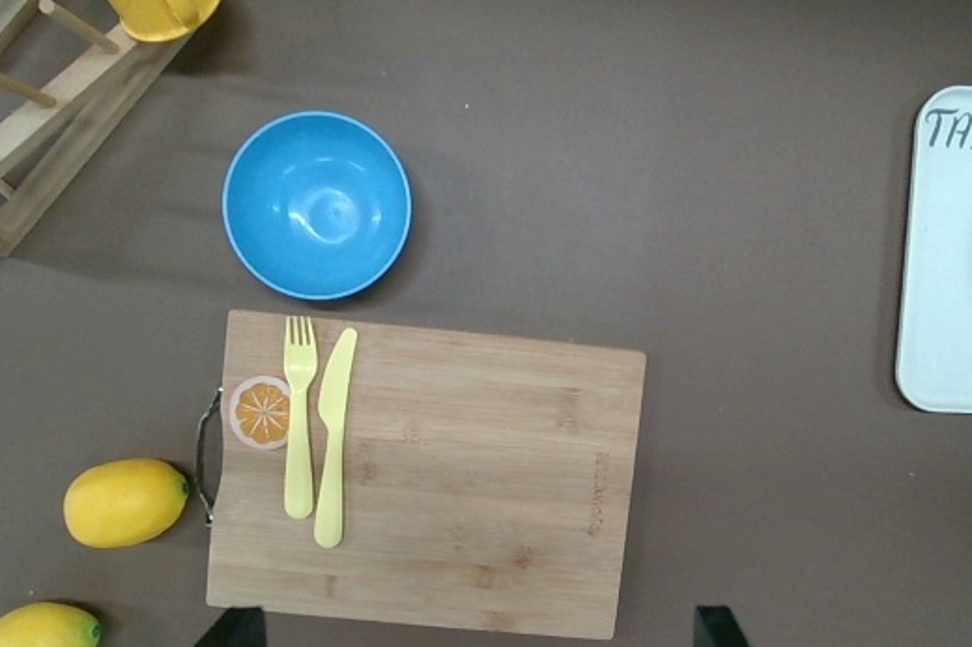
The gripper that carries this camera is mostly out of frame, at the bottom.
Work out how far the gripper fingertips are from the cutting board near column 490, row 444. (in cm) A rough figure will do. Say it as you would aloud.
Forty-one centimetres
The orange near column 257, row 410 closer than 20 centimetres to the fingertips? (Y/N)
N
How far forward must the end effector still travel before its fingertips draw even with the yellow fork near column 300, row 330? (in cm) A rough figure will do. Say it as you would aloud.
Forty centimetres
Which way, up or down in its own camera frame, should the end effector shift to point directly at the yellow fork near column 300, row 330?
Up
